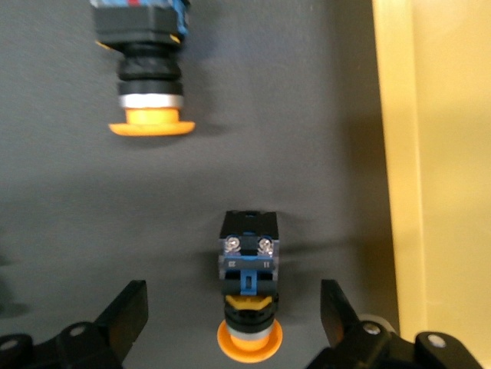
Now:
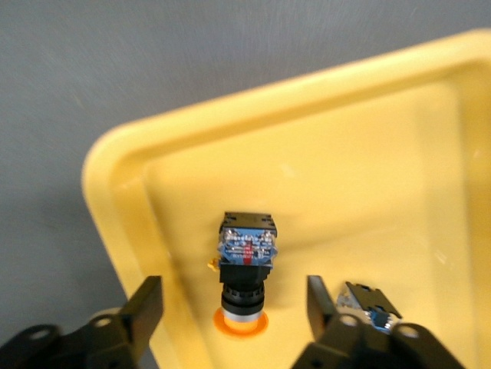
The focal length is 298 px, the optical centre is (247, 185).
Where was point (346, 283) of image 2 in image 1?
out of view
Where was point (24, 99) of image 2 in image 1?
out of view
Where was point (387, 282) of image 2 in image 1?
out of view
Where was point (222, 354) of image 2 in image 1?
[439, 245]
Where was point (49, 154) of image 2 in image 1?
out of view
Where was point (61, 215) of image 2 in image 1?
[270, 14]
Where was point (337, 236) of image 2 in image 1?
out of view
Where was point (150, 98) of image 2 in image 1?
out of view
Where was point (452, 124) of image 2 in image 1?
out of view
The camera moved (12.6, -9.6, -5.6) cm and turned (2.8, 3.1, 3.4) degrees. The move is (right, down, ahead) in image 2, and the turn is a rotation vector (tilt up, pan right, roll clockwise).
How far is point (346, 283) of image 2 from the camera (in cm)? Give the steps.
Same point in image 1: out of view, so can't triangulate
Estimated depth: about 22.1 cm
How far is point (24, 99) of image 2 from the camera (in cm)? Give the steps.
Same point in image 1: out of view, so can't triangulate
Estimated depth: about 18.3 cm
